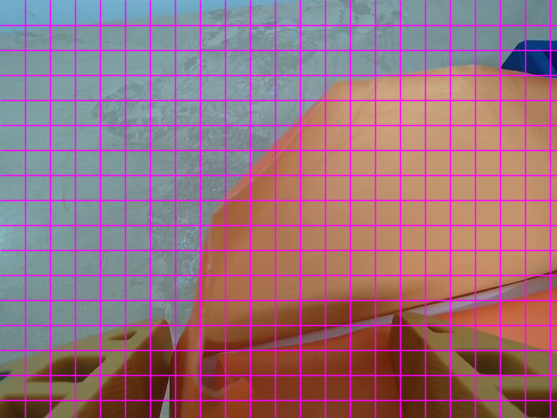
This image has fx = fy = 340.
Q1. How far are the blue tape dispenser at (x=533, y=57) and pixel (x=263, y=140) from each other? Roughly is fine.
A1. Around 249 mm.

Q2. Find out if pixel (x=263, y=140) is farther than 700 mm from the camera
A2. No.

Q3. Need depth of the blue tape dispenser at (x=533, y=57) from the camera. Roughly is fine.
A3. Around 295 mm.

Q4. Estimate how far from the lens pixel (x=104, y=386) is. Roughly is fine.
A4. Around 61 mm.

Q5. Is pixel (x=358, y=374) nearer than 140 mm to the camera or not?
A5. Yes.

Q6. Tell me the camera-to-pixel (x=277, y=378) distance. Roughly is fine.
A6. Around 82 mm.

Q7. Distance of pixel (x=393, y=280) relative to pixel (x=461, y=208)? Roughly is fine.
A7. Around 25 mm.

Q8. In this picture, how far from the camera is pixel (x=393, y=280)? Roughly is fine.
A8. Around 86 mm.

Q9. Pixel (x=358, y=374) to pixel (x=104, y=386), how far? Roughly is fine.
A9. Around 58 mm.

